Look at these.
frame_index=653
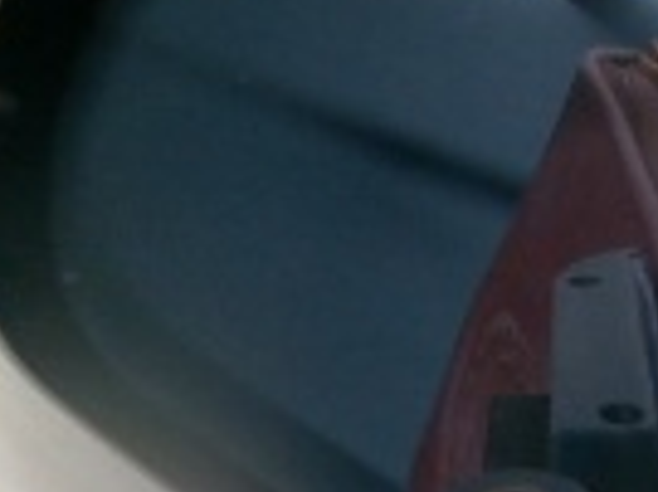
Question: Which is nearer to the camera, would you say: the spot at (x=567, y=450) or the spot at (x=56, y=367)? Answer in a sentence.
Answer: When the spot at (x=567, y=450) and the spot at (x=56, y=367) are compared by distance to the camera, the closer is the spot at (x=567, y=450).

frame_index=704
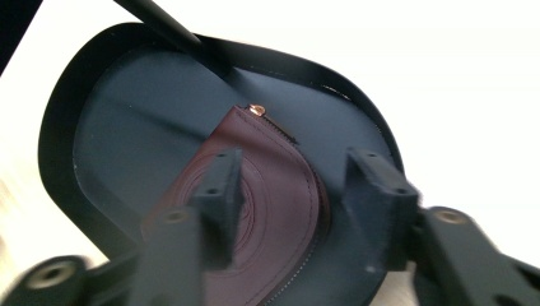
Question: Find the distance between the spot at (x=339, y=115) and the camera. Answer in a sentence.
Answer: The estimated depth of the spot at (x=339, y=115) from the camera is 15.5cm.

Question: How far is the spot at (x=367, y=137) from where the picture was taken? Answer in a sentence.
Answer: The distance from the camera to the spot at (x=367, y=137) is 14.6cm.

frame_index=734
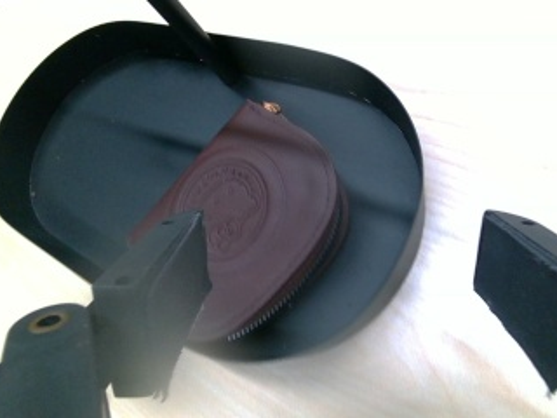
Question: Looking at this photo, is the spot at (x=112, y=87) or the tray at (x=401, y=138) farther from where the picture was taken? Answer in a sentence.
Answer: Of the spot at (x=112, y=87) and the tray at (x=401, y=138), the camera is farther from the spot at (x=112, y=87).

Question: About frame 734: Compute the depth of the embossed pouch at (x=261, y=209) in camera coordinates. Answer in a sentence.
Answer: Measured from the camera, the embossed pouch at (x=261, y=209) is 16.5cm away.

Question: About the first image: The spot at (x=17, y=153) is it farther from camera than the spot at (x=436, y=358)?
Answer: Yep

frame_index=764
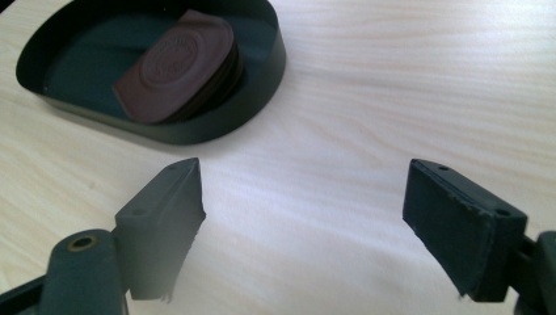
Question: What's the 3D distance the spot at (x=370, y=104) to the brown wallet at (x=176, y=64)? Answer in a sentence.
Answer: Measured in 3D, the distance from the spot at (x=370, y=104) to the brown wallet at (x=176, y=64) is 15.0cm.

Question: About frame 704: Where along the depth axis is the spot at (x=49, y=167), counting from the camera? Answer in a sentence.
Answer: From the lens, the spot at (x=49, y=167) is about 23.0cm away.

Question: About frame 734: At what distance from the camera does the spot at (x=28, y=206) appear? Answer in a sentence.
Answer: The range from the camera to the spot at (x=28, y=206) is 27.7cm.

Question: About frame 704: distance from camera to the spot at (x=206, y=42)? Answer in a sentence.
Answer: The spot at (x=206, y=42) is at a depth of 17.3cm.

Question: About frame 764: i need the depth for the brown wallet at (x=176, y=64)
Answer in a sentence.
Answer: Looking through the camera, the brown wallet at (x=176, y=64) is about 22.2cm away.

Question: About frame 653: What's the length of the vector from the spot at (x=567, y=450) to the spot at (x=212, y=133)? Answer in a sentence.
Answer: The vector from the spot at (x=567, y=450) to the spot at (x=212, y=133) has a length of 22.8cm.

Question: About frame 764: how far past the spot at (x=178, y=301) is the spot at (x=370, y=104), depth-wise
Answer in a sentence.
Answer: The difference in camera distance, the spot at (x=370, y=104) minus the spot at (x=178, y=301), is 3.1cm.

